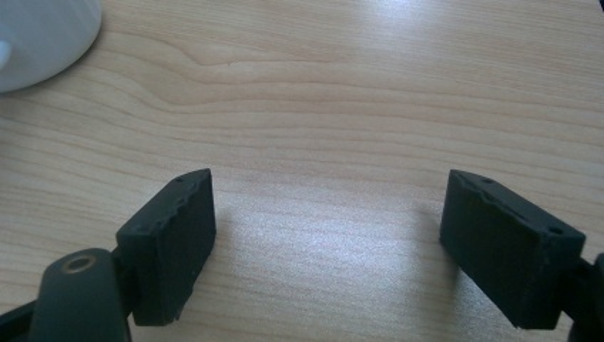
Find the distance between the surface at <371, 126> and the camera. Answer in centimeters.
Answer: ~13 cm
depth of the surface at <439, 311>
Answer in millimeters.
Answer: ~94 mm
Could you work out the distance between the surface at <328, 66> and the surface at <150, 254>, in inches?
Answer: ~4 in
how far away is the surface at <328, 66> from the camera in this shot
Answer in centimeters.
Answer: ~14 cm
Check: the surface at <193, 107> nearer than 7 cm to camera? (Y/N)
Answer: N
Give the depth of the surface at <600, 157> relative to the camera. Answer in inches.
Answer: ~5 in
